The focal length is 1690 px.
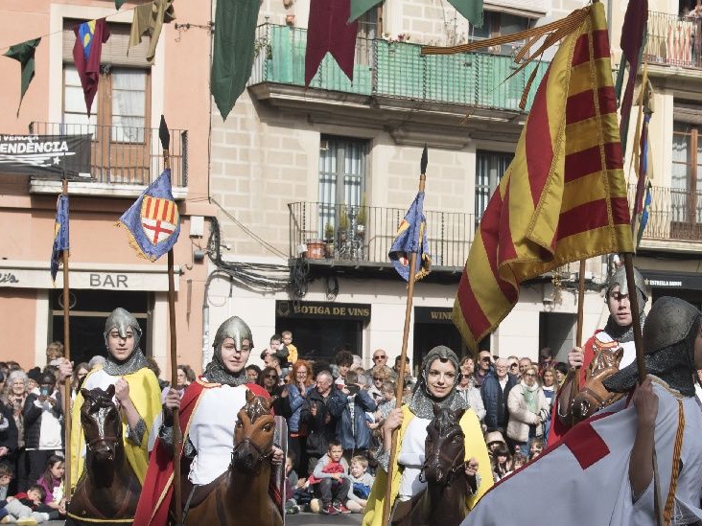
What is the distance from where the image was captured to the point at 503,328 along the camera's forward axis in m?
31.1

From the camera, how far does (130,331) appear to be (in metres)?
10.7

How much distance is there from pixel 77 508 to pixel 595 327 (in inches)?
870

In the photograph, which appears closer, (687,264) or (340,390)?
(340,390)

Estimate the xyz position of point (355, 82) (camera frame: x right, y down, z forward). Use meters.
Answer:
(0.08, -3.13, 29.51)

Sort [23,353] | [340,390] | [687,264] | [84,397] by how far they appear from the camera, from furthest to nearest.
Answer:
1. [687,264]
2. [23,353]
3. [340,390]
4. [84,397]

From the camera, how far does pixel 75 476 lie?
11.1 meters

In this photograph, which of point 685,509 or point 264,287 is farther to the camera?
point 264,287

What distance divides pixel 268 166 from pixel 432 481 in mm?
19936

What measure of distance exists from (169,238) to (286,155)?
28.3 feet

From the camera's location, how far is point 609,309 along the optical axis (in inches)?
368

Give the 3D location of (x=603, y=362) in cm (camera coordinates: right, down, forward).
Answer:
(119, 47, 786)

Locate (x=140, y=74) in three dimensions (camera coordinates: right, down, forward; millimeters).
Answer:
(-3438, -3094, 28125)

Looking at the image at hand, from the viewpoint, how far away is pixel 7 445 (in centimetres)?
1936

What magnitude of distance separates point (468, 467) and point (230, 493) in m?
1.34

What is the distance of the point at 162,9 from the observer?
1665 cm

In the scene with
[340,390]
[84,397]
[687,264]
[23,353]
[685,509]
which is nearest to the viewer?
[685,509]

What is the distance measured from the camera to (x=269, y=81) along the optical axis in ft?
93.4

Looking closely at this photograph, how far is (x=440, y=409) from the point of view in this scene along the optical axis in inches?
378

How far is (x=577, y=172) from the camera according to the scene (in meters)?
6.39

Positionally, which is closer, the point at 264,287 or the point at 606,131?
the point at 606,131

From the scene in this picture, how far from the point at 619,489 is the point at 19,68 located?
893 inches

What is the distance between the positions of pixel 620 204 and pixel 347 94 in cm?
2312
